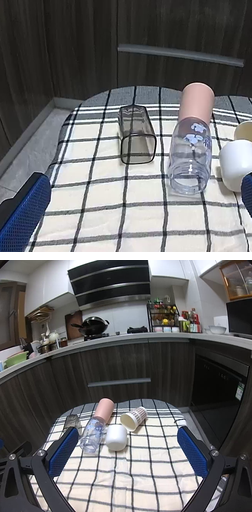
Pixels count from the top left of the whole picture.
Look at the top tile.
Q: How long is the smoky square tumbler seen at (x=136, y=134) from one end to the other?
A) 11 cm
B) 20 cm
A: A
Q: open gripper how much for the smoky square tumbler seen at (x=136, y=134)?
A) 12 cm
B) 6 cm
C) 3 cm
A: B
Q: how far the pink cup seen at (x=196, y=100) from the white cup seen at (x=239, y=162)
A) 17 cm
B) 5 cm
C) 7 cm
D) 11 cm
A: A
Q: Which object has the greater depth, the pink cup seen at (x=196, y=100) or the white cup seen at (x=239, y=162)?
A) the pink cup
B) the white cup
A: A
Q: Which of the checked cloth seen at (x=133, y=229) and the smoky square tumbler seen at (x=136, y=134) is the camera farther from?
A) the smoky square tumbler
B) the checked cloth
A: A
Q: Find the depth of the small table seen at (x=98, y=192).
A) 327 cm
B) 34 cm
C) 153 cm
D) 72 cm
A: B
